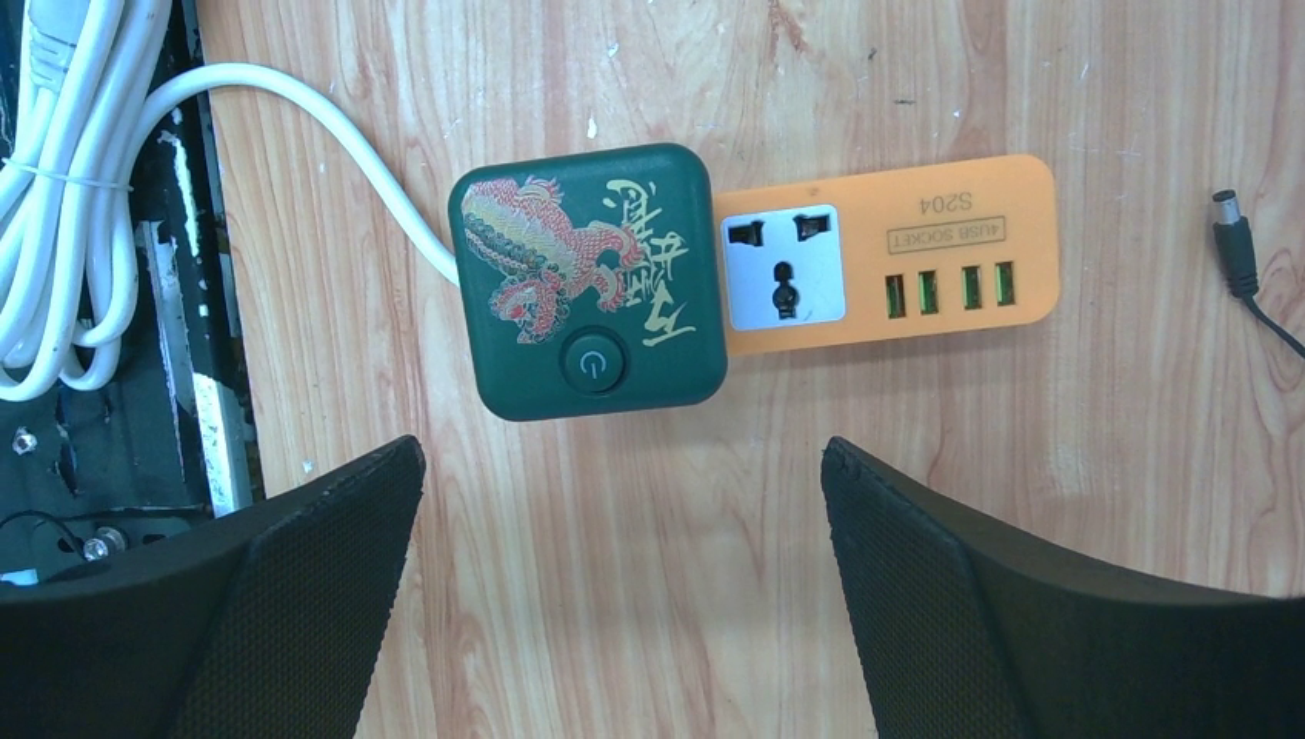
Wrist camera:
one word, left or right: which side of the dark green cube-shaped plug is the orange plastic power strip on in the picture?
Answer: right
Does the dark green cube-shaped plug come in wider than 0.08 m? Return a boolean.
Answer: False
